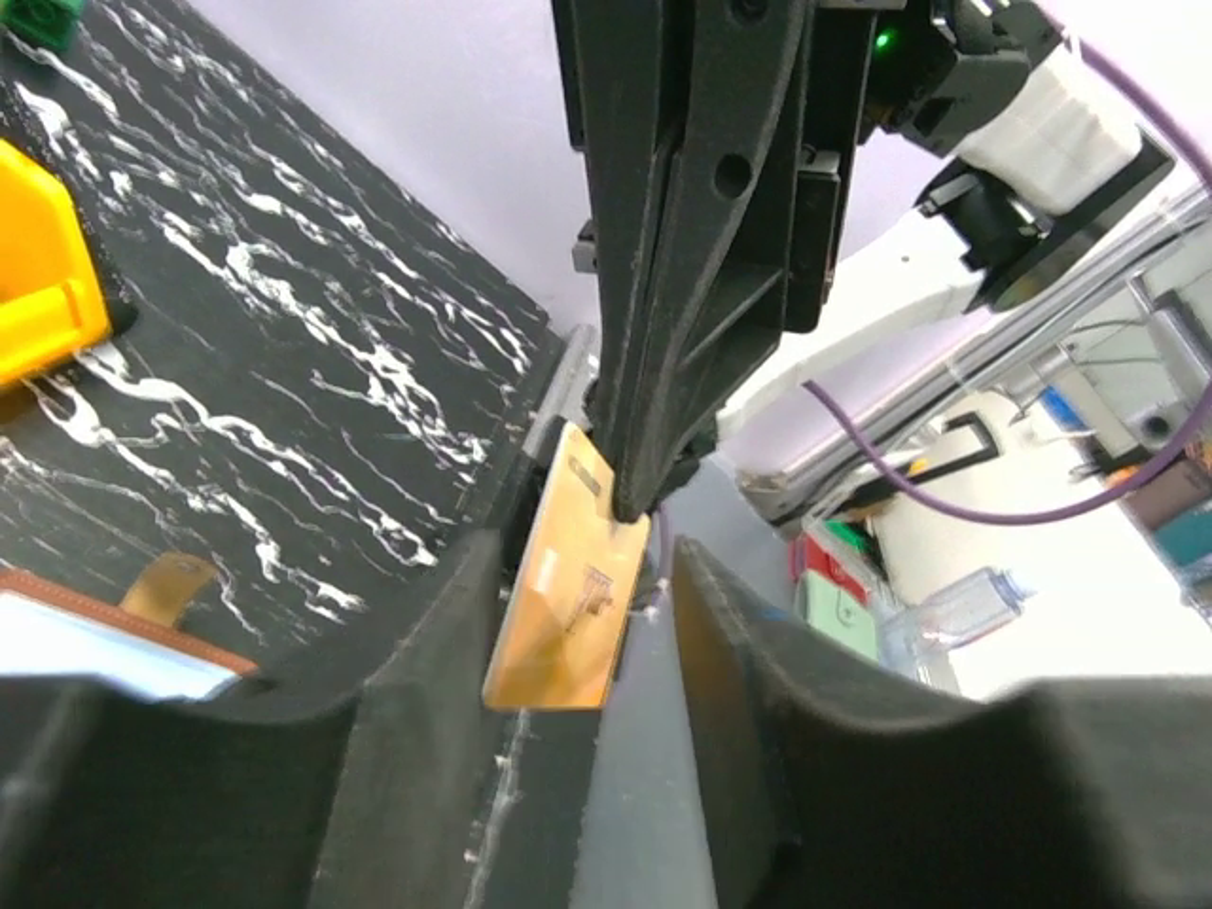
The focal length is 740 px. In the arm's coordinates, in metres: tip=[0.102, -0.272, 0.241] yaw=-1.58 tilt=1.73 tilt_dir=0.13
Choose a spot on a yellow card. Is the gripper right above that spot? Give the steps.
Yellow card: at (565, 616)
Spot straight below the gripper: (551, 577)
Error right in the picture: about 0.011 m
Error up in the picture: about 0.001 m
Picture right, in the arm's axes = (cos(yaw), sin(yaw)) = (cos(-1.58), sin(-1.58)) = (-0.009, -1.000)
Picture up, in the arm's axes = (-sin(yaw), cos(yaw)) = (1.000, -0.009)
Move = error right * picture right + error up * picture up = 0.011 * (-0.009, -1.000) + 0.001 * (1.000, -0.009) = (0.001, -0.011) m
Target = tip + move = (0.102, -0.272) + (0.001, -0.011) = (0.103, -0.283) m
Length of the move = sqrt(0.001^2 + (-0.011)^2) = 0.011 m
Lined up (within 0.02 m)? 0.011 < 0.02, so yes
